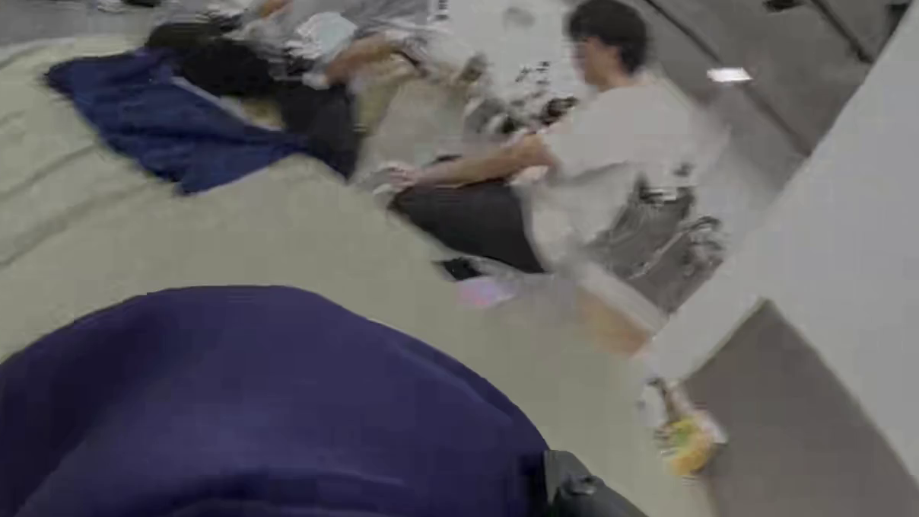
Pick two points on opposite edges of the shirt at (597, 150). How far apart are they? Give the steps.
True size ≈ 27.6 cm
Endpoints: (572, 111), (628, 198)
Size in pixels = √((628 - 572)² + (198 - 111)²) = 103 px
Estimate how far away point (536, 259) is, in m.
1.173
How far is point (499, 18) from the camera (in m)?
7.388
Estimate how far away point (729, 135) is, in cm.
807.9
